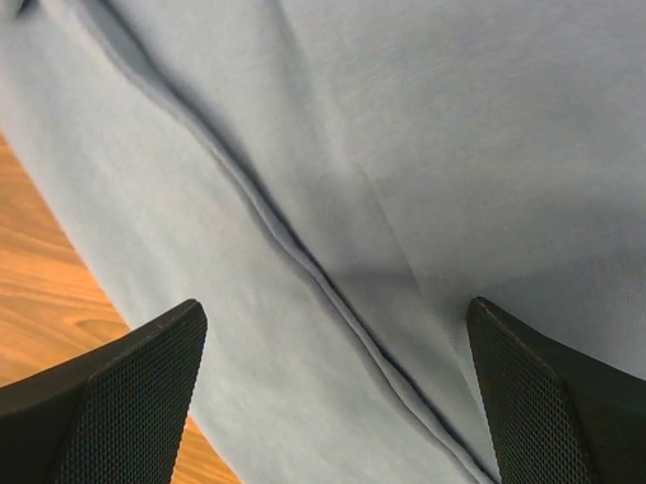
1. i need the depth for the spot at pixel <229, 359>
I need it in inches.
It's roughly 8.7 in from the lens.
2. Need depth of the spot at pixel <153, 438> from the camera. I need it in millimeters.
Depth: 116 mm.
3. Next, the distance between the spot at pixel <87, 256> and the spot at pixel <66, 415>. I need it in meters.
0.175 m
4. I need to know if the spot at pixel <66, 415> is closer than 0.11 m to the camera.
Yes
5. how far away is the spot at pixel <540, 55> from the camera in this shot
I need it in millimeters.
Looks like 121 mm.
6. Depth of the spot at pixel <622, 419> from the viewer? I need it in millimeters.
It's roughly 63 mm from the lens.
